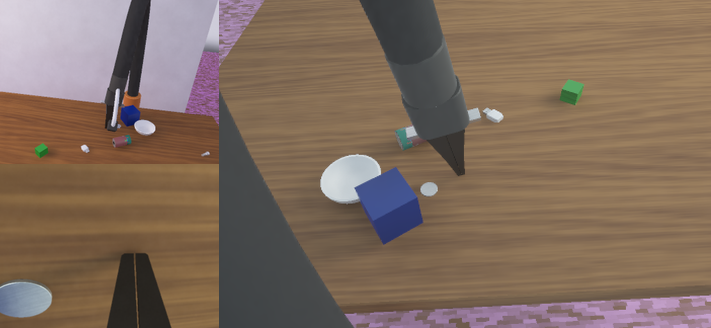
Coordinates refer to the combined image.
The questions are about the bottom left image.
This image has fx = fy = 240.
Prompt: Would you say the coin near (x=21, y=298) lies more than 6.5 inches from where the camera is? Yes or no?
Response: No

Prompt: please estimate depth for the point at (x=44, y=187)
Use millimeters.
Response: ~79 millimeters

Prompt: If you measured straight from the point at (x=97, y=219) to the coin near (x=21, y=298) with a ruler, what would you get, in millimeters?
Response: ~50 millimeters

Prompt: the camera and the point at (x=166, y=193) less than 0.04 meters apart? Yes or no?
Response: No

